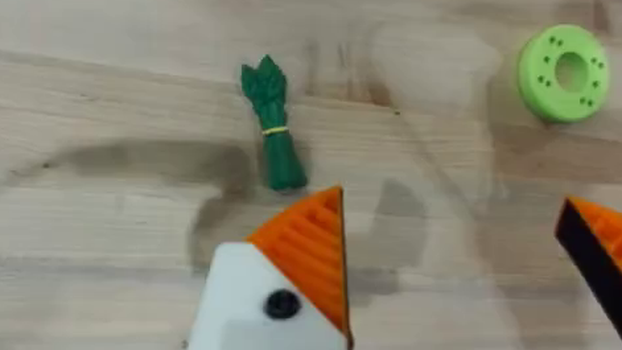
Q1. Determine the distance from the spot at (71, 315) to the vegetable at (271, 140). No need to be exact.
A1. 7 in.

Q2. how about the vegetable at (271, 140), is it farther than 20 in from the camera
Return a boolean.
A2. False

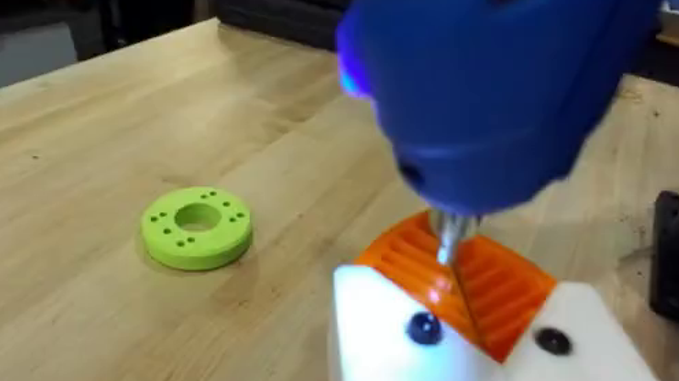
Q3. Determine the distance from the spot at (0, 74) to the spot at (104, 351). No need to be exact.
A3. 56 in.

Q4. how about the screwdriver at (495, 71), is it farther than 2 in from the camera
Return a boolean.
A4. True

